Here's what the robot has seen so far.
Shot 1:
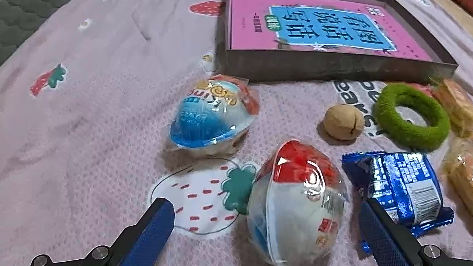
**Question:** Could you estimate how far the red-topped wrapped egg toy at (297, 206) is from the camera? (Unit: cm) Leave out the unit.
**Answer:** 11.0

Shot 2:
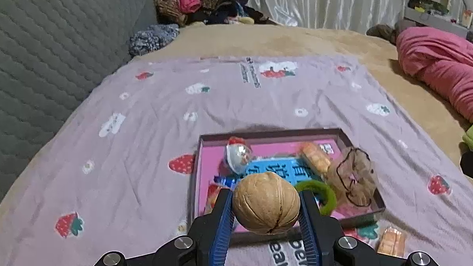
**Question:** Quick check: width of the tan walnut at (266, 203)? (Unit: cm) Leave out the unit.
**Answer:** 3.1

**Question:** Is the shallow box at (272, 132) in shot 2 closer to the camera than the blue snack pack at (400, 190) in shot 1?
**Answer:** no

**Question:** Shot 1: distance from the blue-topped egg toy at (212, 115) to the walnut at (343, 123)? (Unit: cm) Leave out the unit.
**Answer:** 9.8

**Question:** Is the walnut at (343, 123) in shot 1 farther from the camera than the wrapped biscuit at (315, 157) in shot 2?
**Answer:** no

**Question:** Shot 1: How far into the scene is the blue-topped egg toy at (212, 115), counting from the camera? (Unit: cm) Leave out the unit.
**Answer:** 14.8

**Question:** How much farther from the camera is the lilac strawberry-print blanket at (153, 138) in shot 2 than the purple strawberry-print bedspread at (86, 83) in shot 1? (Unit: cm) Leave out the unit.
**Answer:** 30.0

